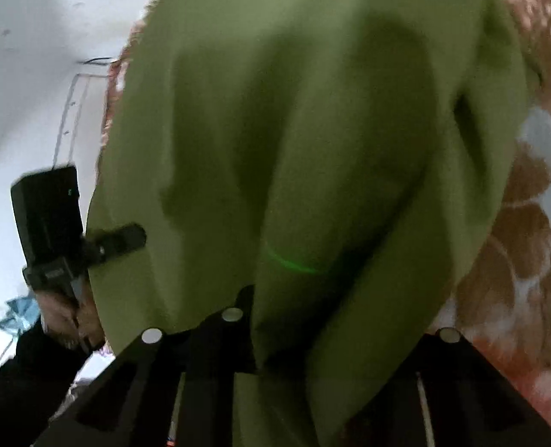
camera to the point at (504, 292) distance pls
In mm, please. 97 millimetres from the camera.
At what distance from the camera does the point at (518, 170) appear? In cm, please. Maybe 9.3 centimetres.
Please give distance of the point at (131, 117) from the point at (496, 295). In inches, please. Best guess: 10.4 inches.
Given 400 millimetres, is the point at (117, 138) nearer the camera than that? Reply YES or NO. YES.
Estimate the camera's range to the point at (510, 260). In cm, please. 9.6 centimetres or so.
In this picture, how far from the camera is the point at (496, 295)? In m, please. I'd estimate 0.100 metres.
